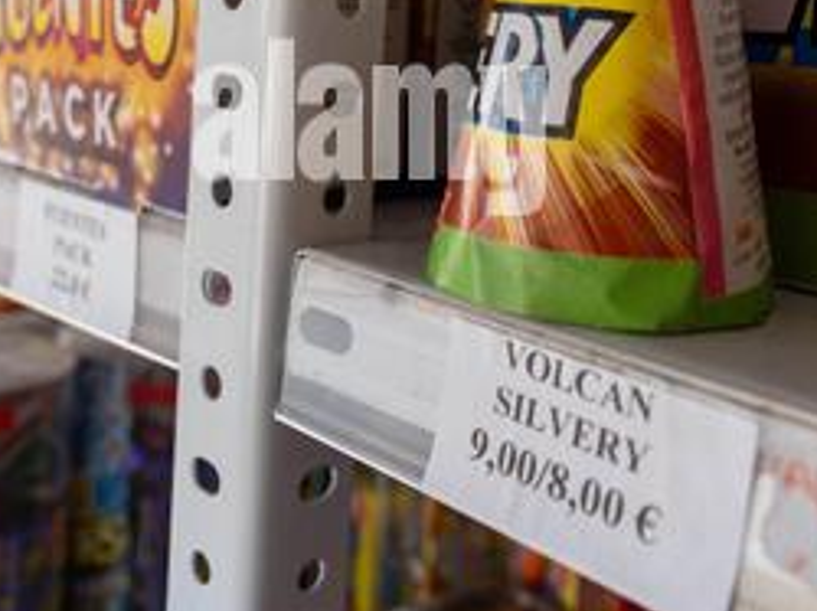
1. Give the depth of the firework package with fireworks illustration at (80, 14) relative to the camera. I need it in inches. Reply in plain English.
In camera coordinates, the firework package with fireworks illustration at (80, 14) has a depth of 19.0 in.
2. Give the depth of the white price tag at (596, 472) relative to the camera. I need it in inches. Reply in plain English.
In camera coordinates, the white price tag at (596, 472) has a depth of 13.0 in.
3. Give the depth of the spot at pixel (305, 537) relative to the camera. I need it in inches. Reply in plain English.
In camera coordinates, the spot at pixel (305, 537) has a depth of 16.3 in.
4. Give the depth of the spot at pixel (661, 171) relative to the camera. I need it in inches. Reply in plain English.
In camera coordinates, the spot at pixel (661, 171) has a depth of 13.6 in.
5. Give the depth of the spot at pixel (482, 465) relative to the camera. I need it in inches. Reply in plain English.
In camera coordinates, the spot at pixel (482, 465) has a depth of 13.7 in.
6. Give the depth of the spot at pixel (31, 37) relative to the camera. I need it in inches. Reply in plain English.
In camera coordinates, the spot at pixel (31, 37) has a depth of 19.9 in.
